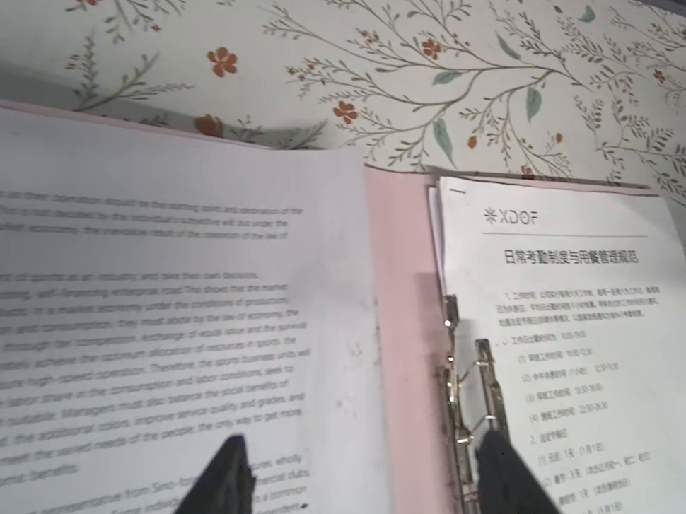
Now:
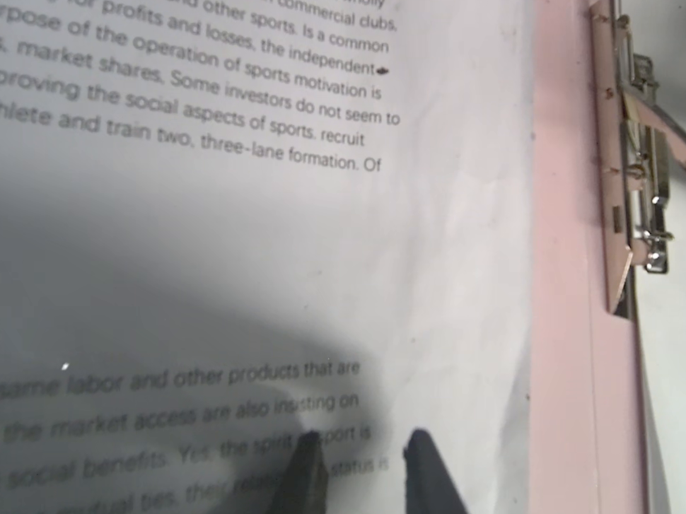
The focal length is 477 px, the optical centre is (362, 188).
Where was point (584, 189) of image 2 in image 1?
[442, 512]
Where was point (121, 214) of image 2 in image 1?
out of view
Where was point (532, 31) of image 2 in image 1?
[395, 416]
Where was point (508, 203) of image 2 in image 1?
out of view
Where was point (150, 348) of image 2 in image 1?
out of view
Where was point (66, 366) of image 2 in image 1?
out of view
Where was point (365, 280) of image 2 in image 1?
out of view
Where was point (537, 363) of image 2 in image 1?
out of view
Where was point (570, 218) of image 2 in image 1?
out of view
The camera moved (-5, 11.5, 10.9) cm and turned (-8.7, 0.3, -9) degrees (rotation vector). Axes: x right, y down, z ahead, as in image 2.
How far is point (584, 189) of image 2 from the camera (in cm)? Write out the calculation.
In image 1: (442, 512)
Lens distortion: small, but non-square pixels can throw off triangulation
Estimated depth ≈ 14.4 cm
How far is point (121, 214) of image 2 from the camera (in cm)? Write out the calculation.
In image 1: out of view, so can't triangulate
Estimated depth ≈ 8.8 cm
